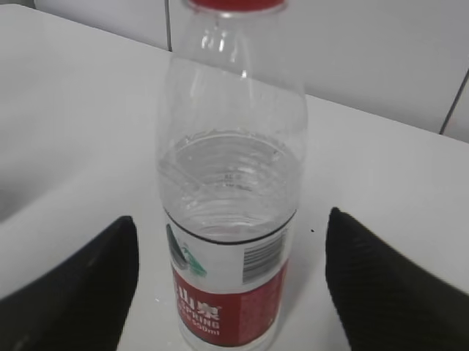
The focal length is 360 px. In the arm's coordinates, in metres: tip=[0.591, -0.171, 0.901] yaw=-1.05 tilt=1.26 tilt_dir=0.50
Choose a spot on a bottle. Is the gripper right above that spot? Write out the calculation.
Bottle: pixel (229, 219)
Going straight down, the gripper lands at: (220, 339)
Offset right in the picture: about -0.001 m
Offset up in the picture: about 0.012 m
Picture right, in the arm's axes = (cos(yaw), sin(yaw)) = (cos(-1.05), sin(-1.05)) = (0.498, -0.867)
Picture up, in the arm's axes = (-sin(yaw), cos(yaw)) = (0.867, 0.498)
Move = offset right * picture right + offset up * picture up = -0.001 * (0.498, -0.867) + 0.012 * (0.867, 0.498) = (0.010, 0.007) m
New position = tip + move = (0.591, -0.171) + (0.010, 0.007) = (0.601, -0.164) m
Distance to move = sqrt(0.010^2 + 0.007^2) = 0.012 m
Lined up (within 0.02 m)? 0.012 < 0.02, so yes
